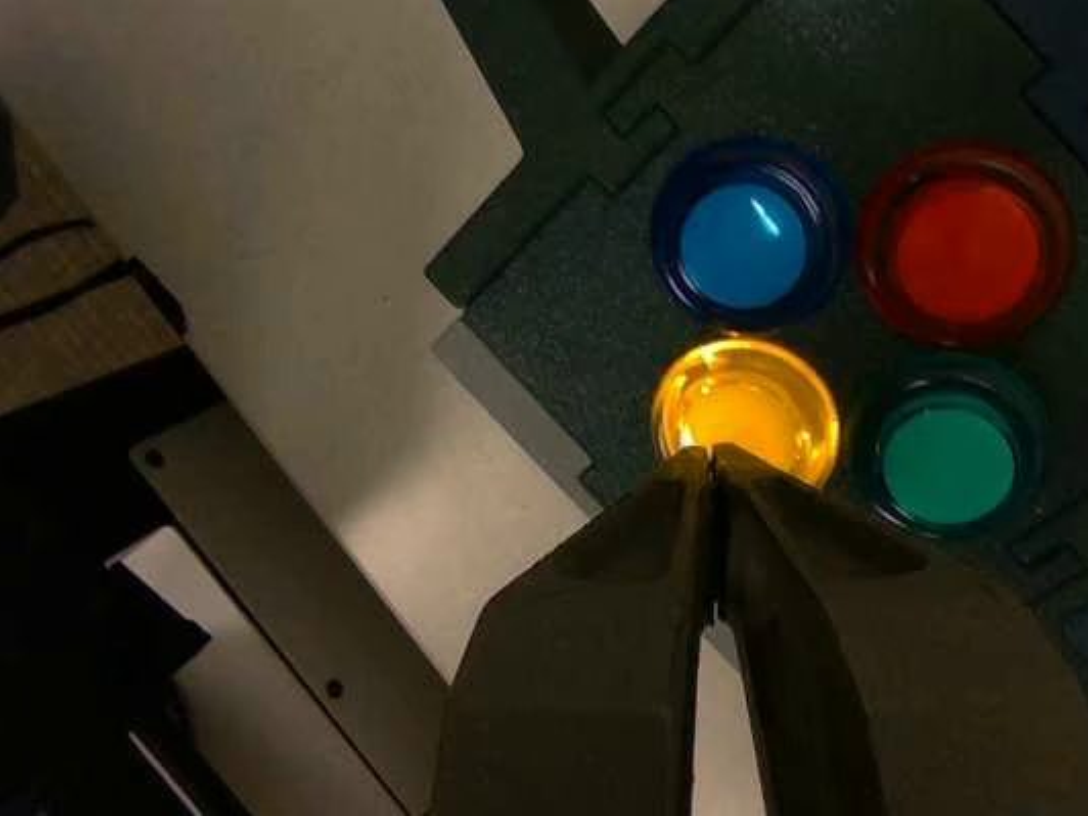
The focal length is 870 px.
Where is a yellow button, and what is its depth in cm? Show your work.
Pixel: (749, 405)
Opposite edges: (656, 387), (839, 422)
Size in pixels = √((839 − 656)² + (422 − 387)²) = 186 px
True size ≈ 3.2 cm
Distance from the camera = focal length × true size / size in pixels = 870 × 3.2 / 186 = 15.0 cm
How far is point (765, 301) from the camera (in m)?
0.139
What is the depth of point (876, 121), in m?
0.134
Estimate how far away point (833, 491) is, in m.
0.155
